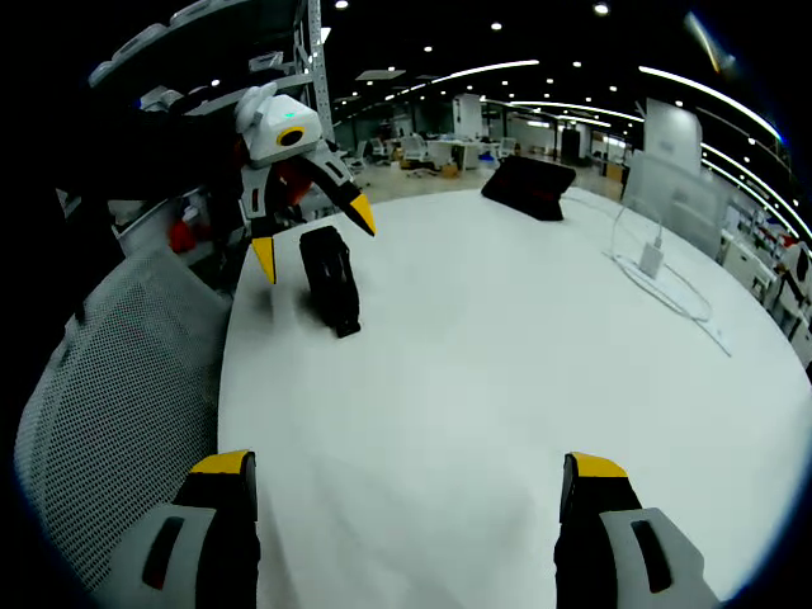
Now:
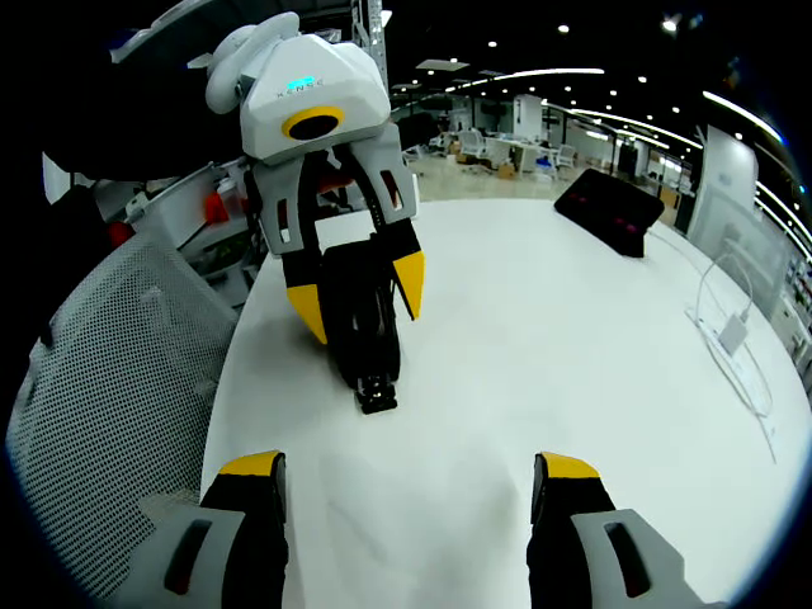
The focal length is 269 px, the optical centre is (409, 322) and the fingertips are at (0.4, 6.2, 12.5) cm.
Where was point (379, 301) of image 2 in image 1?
[341, 260]
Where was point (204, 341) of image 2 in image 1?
[204, 345]
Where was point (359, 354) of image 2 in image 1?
[331, 298]
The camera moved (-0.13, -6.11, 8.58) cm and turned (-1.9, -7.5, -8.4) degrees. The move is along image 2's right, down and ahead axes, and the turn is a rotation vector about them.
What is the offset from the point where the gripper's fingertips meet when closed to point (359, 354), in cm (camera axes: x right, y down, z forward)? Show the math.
Same point in image 1: (331, 298)
Lens distortion: small
Corrected for the turn = (331, 298) rotated by (1.9, 7.5, 8.4) degrees = (372, 281)
Shift in y = 281 - 354 = -73 px
Pixels from centre = 281 - 322 = -41 px
Depth = (focal length × move down - pixels from centre × move ahead) / shift = (269 × (-6.11) - (-41) × 8.58) / (-73) = (-1643.59 - (-351.78)) / (-73) = -1291.81 / (-73) = 17.7 cm
Right of the camera = (x - centre x) × depth / focal length = (359 - 409) × 17.7 / 269 = -3.3 cm
Down from the camera = (y - centre y) × depth / focal length = (354 - 322) × 17.7 / 269 = 2.1 cm
Offset = (right, down, depth) - fingertips = (-3.3, 2.1, 17.7) - (0.4, 6.2, 12.5) = (-3.7, -4.1, 5.2) cm
Between the fingers? no
